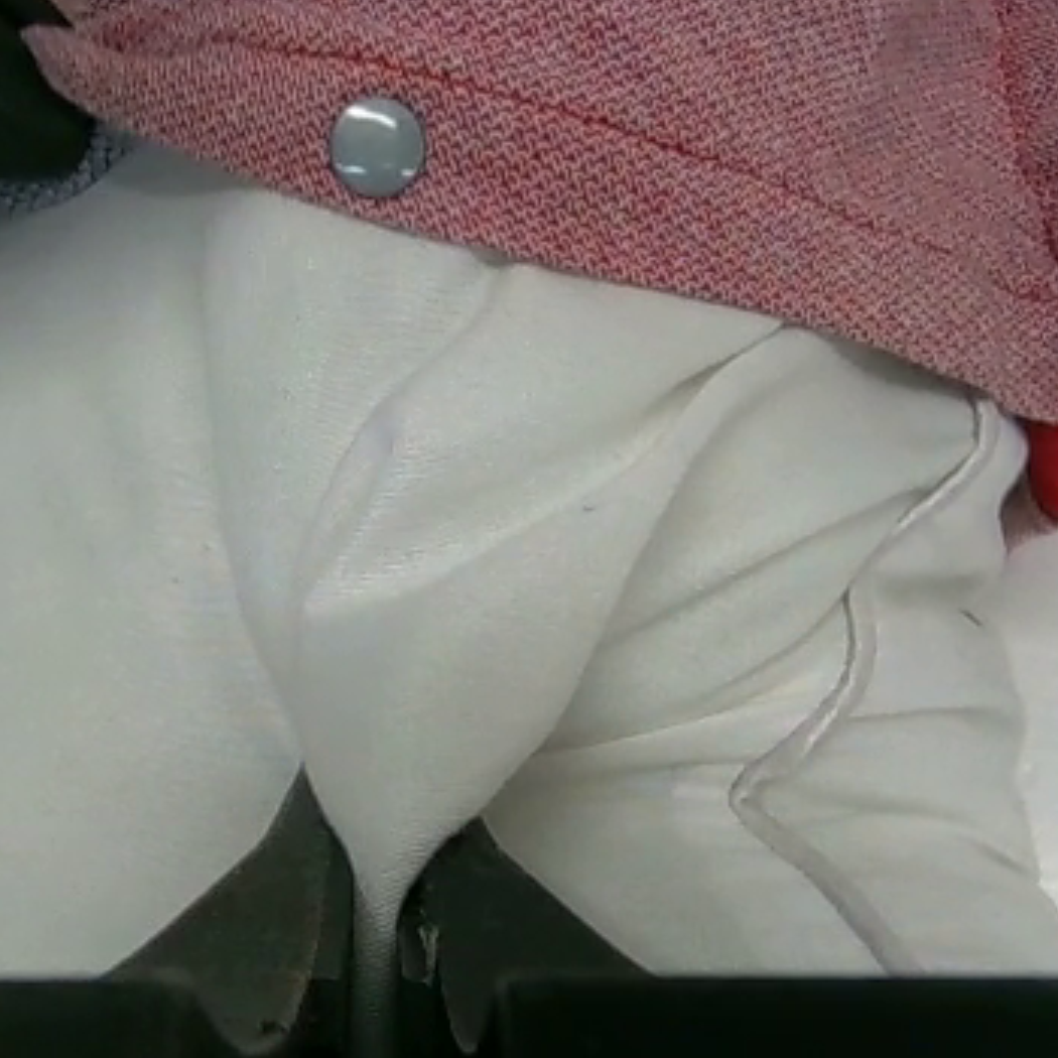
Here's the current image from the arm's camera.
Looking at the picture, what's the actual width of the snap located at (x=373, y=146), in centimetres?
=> 1.1 centimetres
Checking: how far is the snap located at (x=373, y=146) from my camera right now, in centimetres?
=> 13.9 centimetres
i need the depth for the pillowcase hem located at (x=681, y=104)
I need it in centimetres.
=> 14.4 centimetres
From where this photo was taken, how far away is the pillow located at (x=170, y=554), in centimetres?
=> 15.2 centimetres
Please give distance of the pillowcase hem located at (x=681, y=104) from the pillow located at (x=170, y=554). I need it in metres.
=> 0.084 metres
